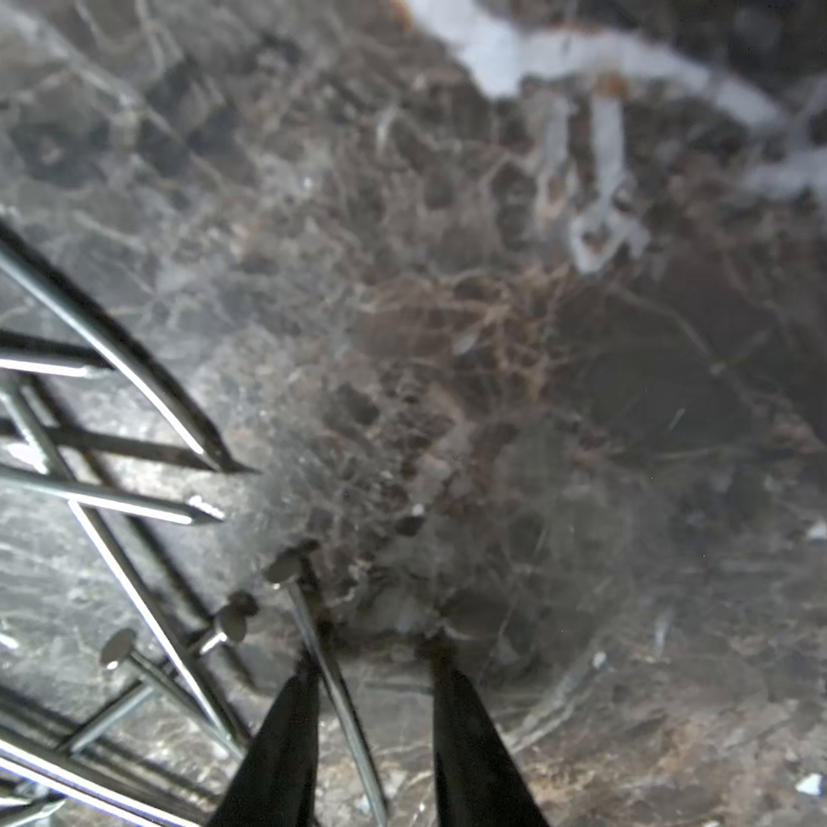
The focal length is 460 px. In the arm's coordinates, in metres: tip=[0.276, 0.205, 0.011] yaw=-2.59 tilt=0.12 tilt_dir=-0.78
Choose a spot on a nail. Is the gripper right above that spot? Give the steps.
Nail: at (287, 570)
Going straight down, the gripper lands at: (373, 684)
Error right in the picture: about -0.015 m
Error up in the picture: about 0.027 m
Picture right, in the arm's axes = (cos(yaw), sin(yaw)) = (cos(-2.59), sin(-2.59)) = (-0.852, -0.524)
Picture up, in the arm's axes = (-sin(yaw), cos(yaw)) = (0.524, -0.852)
Move = error right * picture right + error up * picture up = -0.015 * (-0.852, -0.524) + 0.027 * (0.524, -0.852) = (0.027, -0.015) m
New position = tip + move = (0.276, 0.205) + (0.027, -0.015) = (0.303, 0.190) m
Length of the move = sqrt(0.027^2 + (-0.015)^2) = 0.031 m
Lined up (within 0.02 m)? 0.031 >= 0.02, so no
